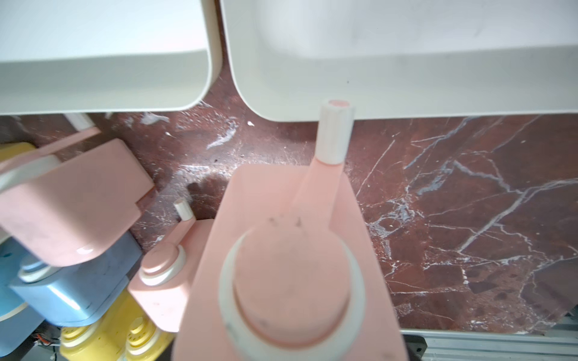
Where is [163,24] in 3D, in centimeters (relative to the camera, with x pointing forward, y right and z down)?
(13.7, -8.2, -9.7)

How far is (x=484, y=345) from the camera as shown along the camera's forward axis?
0.305 meters

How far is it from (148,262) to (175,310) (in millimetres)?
45

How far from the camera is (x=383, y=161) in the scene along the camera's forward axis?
176 millimetres

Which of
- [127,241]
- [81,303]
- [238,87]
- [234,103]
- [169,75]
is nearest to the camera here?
[238,87]

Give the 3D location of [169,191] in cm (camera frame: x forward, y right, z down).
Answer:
(21.1, -12.0, 1.3)

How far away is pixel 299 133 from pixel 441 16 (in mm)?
111

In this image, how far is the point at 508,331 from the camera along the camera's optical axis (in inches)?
11.21

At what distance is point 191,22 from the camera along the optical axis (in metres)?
0.135

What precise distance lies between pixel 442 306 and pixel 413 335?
0.242 feet

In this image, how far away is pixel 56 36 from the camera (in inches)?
5.73

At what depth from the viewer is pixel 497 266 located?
0.744 ft

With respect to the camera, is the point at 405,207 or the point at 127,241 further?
the point at 127,241

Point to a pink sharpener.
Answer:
(290, 281)

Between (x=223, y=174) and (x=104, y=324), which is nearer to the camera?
(x=223, y=174)

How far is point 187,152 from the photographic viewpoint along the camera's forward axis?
7.37 inches

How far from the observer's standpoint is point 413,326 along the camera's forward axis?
0.975 ft

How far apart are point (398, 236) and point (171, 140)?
0.798 ft
